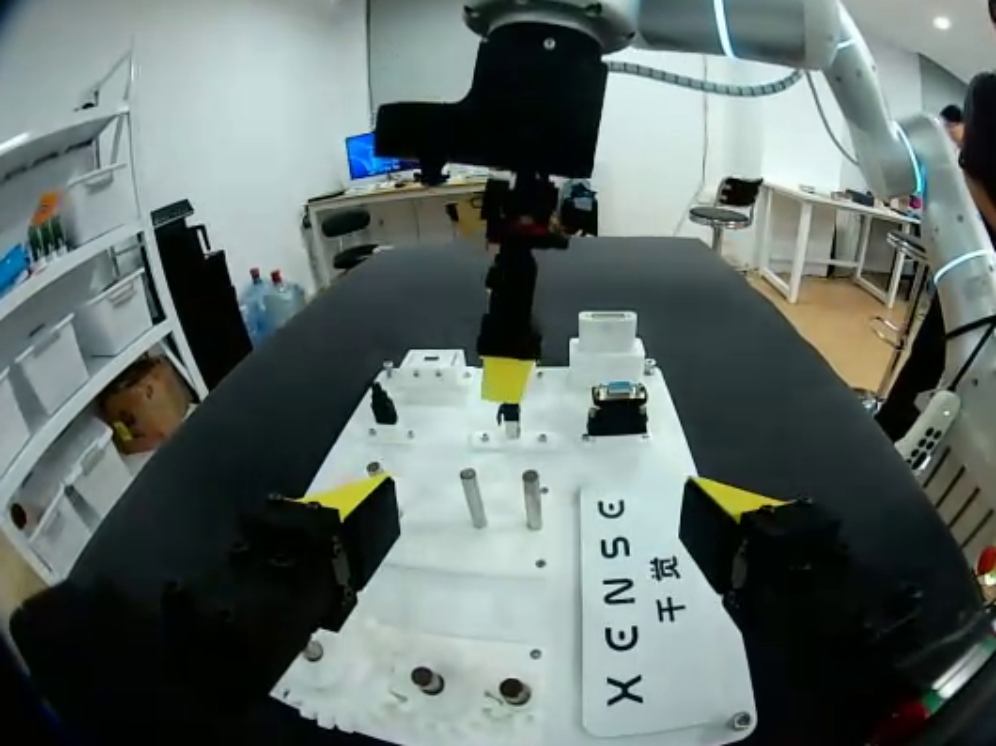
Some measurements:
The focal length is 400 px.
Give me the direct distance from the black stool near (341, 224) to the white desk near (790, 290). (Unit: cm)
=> The distance is about 292.8 cm.
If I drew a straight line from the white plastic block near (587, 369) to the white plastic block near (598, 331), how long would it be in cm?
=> About 3.2 cm.
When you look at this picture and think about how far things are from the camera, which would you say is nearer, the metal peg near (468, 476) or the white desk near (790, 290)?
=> I'd say the metal peg.
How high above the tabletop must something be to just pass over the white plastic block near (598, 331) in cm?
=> It reaches 6.0 cm.
